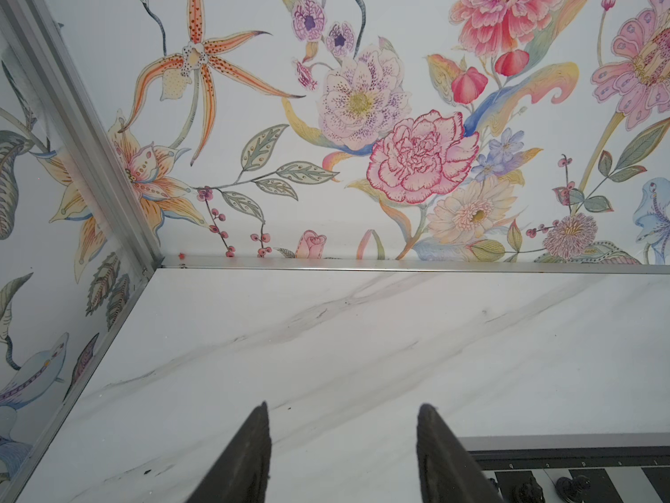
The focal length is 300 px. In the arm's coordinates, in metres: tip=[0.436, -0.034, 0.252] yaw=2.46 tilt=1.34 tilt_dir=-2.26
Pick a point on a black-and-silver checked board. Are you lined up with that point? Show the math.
Black-and-silver checked board: at (655, 487)
Going straight down, the gripper lands: below the image
Offset right in the image ≈ 0.294 m
Offset up in the image ≈ 0.039 m
Image right, in the arm's axes = (cos(yaw), sin(yaw)) = (cos(2.46), sin(2.46)) = (-0.777, 0.630)
Image up, in the arm's axes = (-sin(yaw), cos(yaw)) = (-0.630, -0.777)
Move = offset right × image right + offset up × image up = 0.294 × (-0.777, 0.630) + 0.039 × (-0.630, -0.777) = (-0.253, 0.155) m
New position = tip + move = (0.436, -0.034) + (-0.253, 0.155) = (0.183, 0.121) m
Distance to move = √((-0.253)² + 0.155²) = 0.297 m
Lined up (within 0.02 m)? 0.297 ≥ 0.02, so no
